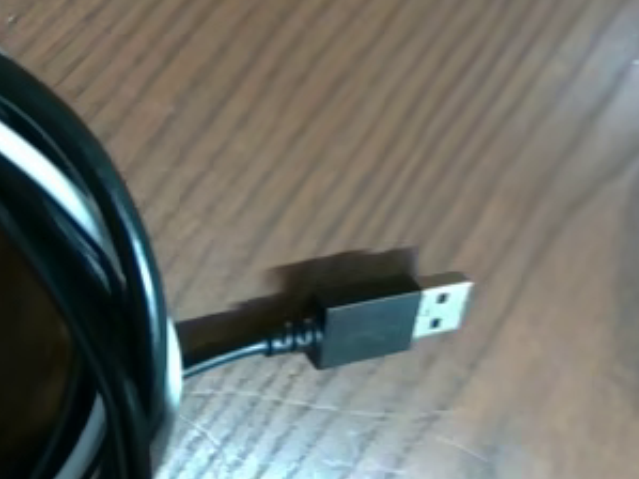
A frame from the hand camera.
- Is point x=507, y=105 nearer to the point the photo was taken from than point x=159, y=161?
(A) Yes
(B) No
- B
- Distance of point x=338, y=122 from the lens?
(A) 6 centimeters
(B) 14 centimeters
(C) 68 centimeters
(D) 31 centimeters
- B
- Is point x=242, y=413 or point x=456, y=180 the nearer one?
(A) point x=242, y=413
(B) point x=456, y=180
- A
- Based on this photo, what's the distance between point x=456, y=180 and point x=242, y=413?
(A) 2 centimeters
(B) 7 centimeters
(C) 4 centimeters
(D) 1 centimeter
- B
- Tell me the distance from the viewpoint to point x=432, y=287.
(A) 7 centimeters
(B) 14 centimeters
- B
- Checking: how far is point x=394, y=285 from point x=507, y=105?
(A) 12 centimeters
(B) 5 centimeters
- B
